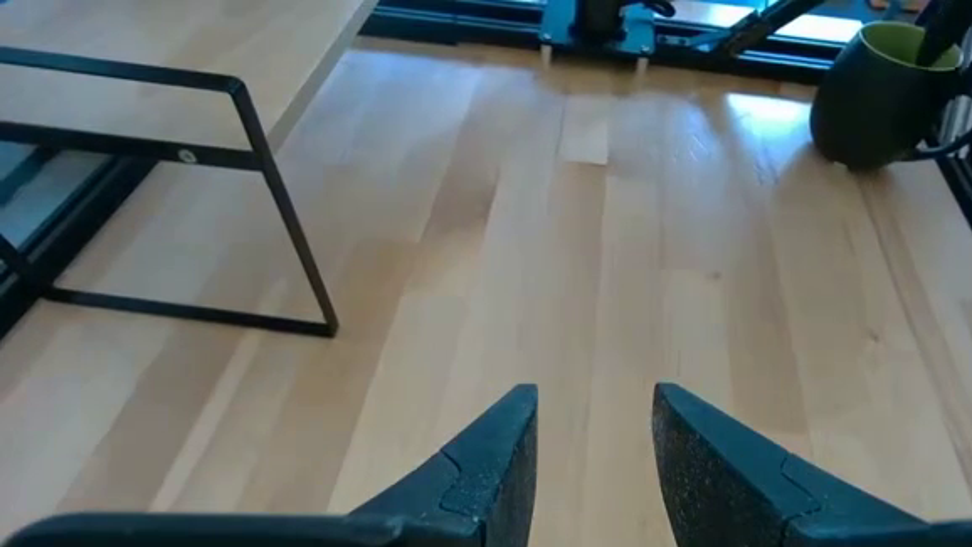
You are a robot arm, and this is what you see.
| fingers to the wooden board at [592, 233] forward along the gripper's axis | 34.6 cm |
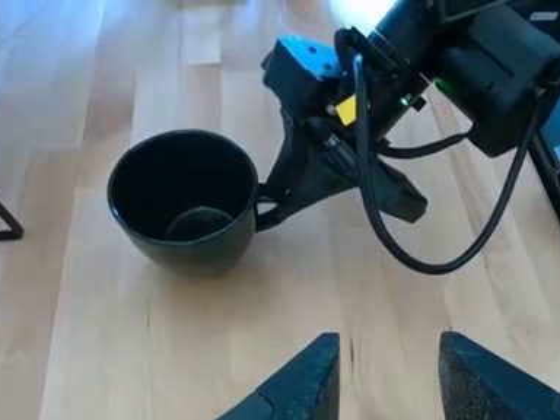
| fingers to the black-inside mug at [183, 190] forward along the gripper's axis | 31.9 cm |
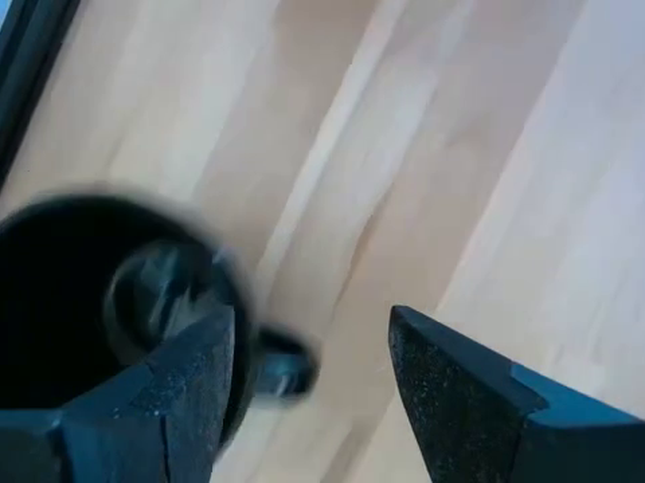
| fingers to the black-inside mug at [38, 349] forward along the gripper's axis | 5.4 cm |
